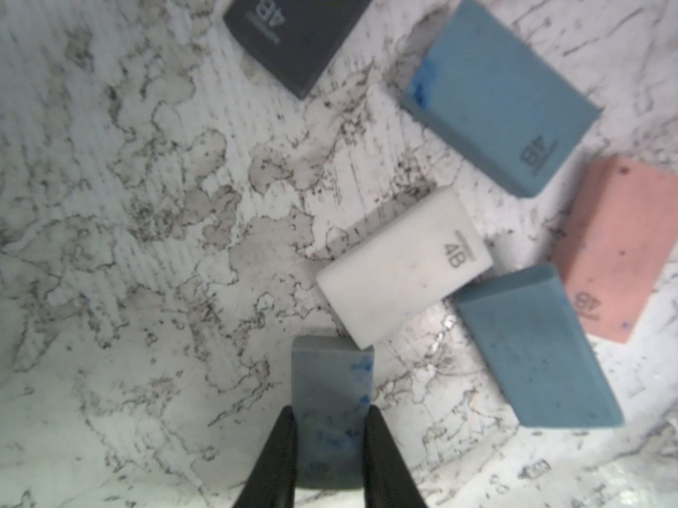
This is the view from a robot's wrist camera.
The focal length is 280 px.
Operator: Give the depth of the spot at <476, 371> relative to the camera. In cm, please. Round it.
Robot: approximately 9 cm
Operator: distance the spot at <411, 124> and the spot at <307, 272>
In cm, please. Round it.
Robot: approximately 5 cm
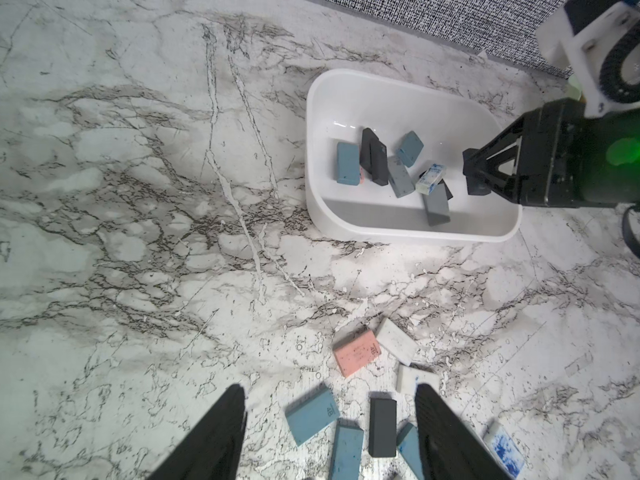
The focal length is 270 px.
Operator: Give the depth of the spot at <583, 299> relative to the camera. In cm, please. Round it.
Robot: approximately 37 cm
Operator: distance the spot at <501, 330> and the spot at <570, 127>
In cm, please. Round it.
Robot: approximately 23 cm
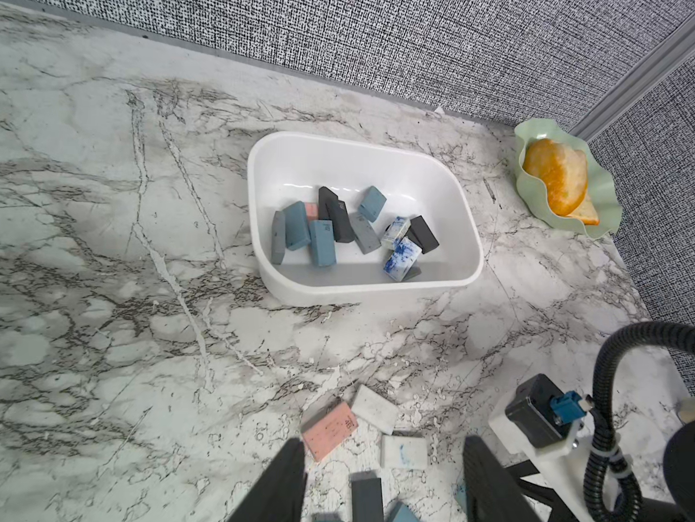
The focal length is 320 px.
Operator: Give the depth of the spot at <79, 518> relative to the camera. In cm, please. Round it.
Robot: approximately 22 cm
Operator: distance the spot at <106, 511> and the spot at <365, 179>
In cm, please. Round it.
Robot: approximately 35 cm
